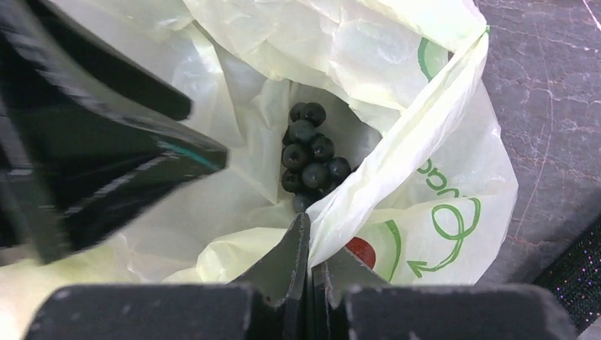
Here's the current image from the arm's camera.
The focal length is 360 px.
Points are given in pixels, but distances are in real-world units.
Distance (the spot at pixel x=23, y=222, the spot at pixel x=230, y=34)	5.9 inches
the spot at pixel x=262, y=103 to the spot at pixel x=121, y=149 straight line	5.7 inches
which farther the spot at pixel x=230, y=34 or the spot at pixel x=262, y=103	the spot at pixel x=262, y=103
the spot at pixel x=290, y=96-the spot at pixel x=121, y=149 closer to camera	the spot at pixel x=121, y=149
true distance the spot at pixel x=566, y=39 to the spot at pixel x=329, y=287	12.2 inches
closer to viewer the spot at pixel x=329, y=287 vs the spot at pixel x=23, y=222	the spot at pixel x=329, y=287
